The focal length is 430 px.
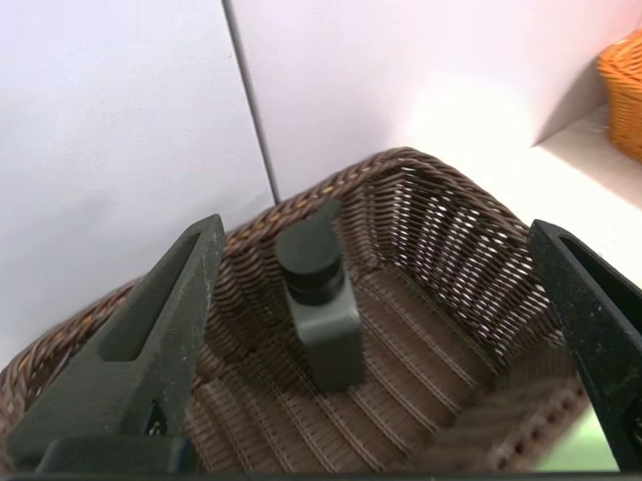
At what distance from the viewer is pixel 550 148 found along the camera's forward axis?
0.444 meters

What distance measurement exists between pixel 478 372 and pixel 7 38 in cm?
31.3

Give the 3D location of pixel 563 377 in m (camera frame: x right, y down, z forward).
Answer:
(0.126, 0.071, 0.215)

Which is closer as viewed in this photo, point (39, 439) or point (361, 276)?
point (39, 439)

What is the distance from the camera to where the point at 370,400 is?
296mm

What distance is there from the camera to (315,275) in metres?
0.202

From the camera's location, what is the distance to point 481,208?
0.883ft

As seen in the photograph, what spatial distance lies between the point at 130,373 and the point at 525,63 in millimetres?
375

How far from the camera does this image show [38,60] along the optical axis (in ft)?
0.544

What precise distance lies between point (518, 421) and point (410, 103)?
0.207m

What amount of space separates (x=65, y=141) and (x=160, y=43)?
5.9 centimetres

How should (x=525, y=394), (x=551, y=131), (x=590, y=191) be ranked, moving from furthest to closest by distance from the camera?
(x=551, y=131)
(x=590, y=191)
(x=525, y=394)

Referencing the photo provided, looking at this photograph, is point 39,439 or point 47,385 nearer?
point 39,439

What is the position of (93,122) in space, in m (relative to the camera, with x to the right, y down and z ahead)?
(-0.099, -0.051, 0.191)

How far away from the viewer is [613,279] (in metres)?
0.094

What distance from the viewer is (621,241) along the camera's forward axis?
369 mm

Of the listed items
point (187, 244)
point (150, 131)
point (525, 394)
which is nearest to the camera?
point (187, 244)

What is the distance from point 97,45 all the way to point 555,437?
10.16 inches

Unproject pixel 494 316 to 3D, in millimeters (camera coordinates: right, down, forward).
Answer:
(121, 53, 293)

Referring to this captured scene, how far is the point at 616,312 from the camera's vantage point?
0.084 metres

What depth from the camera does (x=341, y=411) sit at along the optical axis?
0.294 m

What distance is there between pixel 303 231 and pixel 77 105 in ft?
0.363

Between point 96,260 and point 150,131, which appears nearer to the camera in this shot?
point 150,131
